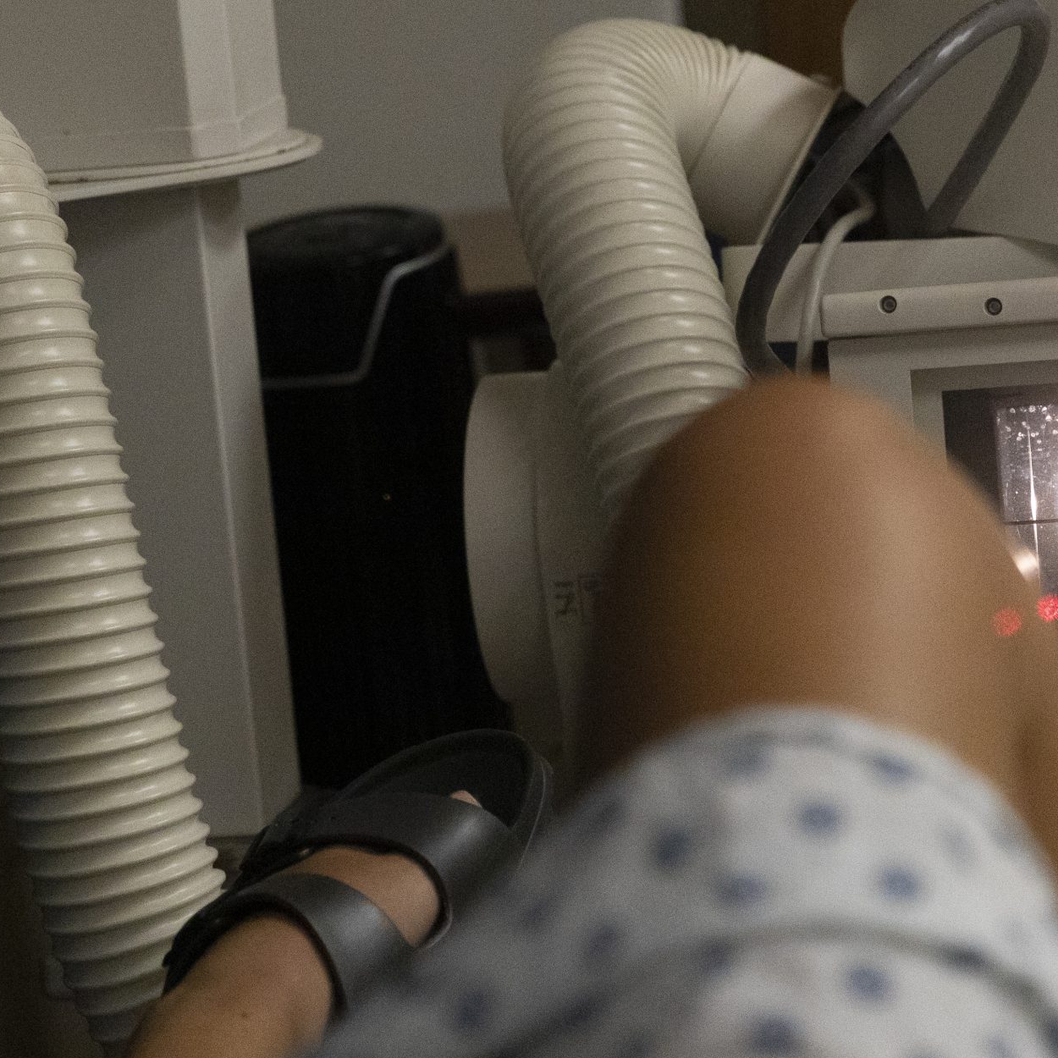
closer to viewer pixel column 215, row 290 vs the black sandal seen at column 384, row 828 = The black sandal seen at column 384, row 828
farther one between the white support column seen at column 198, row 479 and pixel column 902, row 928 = The white support column seen at column 198, row 479
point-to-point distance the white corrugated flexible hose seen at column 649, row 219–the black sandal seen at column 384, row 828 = 34 cm
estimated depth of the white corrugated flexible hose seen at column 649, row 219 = 166 cm
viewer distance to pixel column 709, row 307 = 166 cm
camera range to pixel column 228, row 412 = 184 cm
